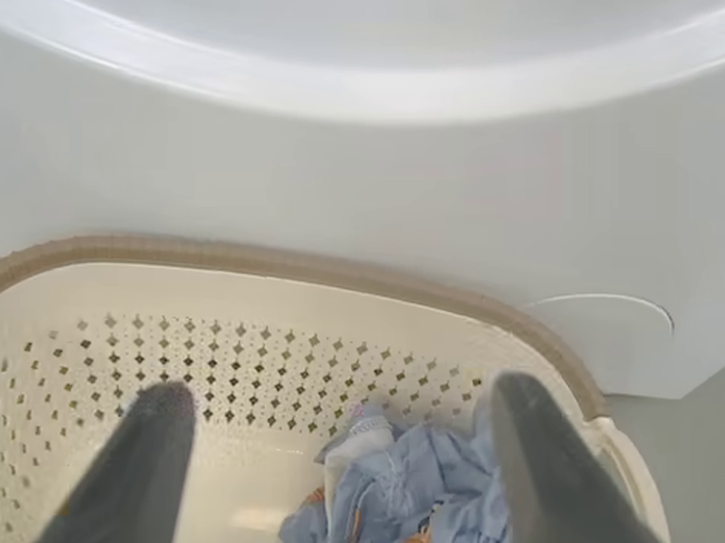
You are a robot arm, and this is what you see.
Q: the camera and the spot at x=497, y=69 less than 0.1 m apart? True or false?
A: false
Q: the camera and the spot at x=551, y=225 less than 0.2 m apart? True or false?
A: false
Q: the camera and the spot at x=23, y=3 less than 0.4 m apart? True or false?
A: true
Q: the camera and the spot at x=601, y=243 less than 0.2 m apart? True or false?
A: false
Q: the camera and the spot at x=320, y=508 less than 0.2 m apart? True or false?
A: false
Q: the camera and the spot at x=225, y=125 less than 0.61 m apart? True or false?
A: true
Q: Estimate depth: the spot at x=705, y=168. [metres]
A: About 0.304 m.
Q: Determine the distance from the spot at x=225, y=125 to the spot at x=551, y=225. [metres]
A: approx 0.147 m
